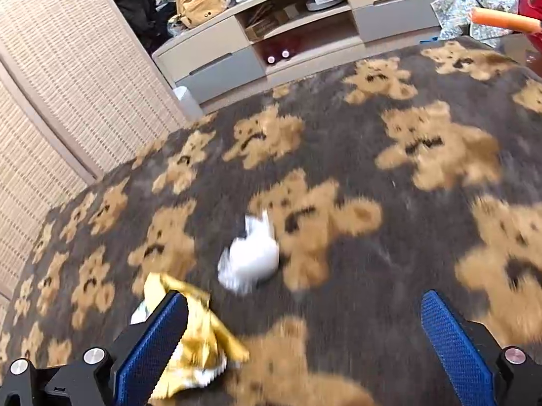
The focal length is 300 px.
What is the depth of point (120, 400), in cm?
5.7
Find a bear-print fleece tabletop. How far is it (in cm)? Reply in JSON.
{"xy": [451, 232], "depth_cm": 19.8}
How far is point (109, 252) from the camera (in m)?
0.36
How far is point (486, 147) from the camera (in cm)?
23.2
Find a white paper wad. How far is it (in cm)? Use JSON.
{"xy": [250, 258], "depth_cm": 22.3}
